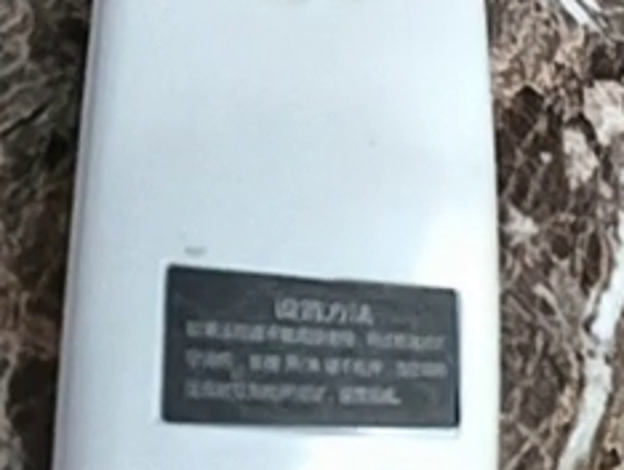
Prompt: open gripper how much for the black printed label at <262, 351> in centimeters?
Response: 1.6 centimetres

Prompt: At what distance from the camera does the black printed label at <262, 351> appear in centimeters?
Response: 9.9 centimetres

